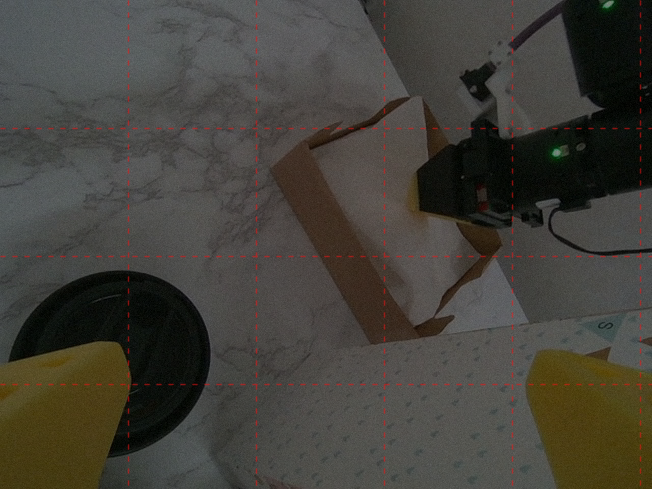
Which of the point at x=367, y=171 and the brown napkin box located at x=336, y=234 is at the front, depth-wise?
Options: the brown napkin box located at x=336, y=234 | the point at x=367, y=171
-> the brown napkin box located at x=336, y=234
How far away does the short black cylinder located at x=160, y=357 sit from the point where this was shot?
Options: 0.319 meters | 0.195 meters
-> 0.195 meters
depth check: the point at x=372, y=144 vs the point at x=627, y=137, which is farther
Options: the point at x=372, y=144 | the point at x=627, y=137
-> the point at x=372, y=144
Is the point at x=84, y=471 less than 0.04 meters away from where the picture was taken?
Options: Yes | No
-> No
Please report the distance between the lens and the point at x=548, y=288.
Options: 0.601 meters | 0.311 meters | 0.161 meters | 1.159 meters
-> 0.601 meters
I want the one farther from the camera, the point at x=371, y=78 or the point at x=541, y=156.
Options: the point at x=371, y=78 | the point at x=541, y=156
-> the point at x=371, y=78
